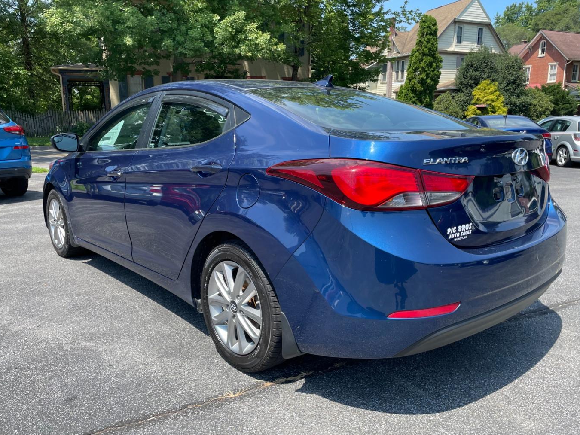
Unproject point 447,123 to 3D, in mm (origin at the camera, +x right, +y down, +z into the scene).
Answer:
(1008, -604, 3231)

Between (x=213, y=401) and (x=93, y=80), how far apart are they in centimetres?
2783

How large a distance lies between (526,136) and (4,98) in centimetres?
2785

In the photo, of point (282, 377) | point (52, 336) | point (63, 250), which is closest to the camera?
point (282, 377)

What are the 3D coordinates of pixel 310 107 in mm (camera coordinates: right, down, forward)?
(122, -643, 2944)

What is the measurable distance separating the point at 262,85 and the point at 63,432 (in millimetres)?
2291

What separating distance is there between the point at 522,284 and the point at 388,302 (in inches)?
33.0

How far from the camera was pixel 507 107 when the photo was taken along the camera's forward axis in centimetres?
2978

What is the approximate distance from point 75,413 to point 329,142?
181 cm

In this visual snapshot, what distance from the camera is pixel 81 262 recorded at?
16.8ft

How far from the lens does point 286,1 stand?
65.1ft

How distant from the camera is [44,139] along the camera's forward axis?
22.8 metres

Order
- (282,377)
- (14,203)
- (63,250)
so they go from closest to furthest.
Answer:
(282,377) < (63,250) < (14,203)

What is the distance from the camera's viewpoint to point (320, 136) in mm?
2414

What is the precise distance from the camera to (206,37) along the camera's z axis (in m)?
17.9

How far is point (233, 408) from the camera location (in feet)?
8.34

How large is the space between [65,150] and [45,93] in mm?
31780

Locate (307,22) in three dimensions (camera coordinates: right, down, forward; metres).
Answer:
(0.81, -8.84, 22.85)

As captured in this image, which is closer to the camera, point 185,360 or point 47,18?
point 185,360

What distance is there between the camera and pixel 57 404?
8.49 ft

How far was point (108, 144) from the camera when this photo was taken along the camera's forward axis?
13.7 feet

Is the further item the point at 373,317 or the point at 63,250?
the point at 63,250

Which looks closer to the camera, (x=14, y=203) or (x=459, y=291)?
(x=459, y=291)
